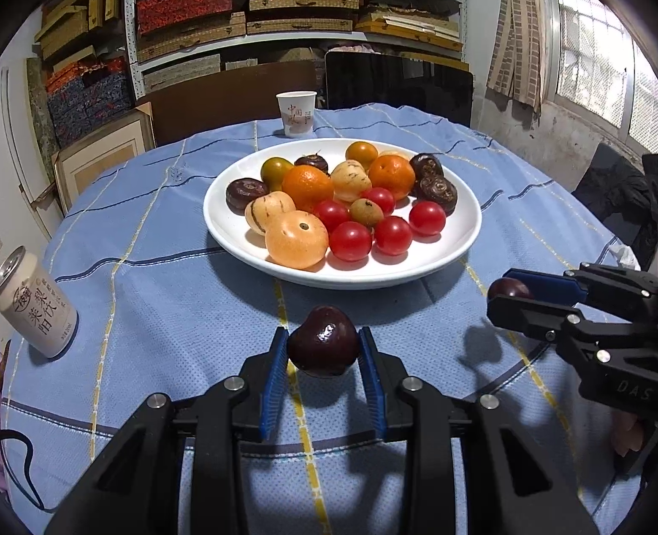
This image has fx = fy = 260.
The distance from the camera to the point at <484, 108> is one hundred twenty-six centimetres.
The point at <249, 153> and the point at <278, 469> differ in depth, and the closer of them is the point at <278, 469>.
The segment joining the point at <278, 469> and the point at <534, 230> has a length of thirty-five centimetres.
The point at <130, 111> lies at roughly seventy-nine centimetres from the camera.
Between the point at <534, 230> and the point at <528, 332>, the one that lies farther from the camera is the point at <534, 230>.
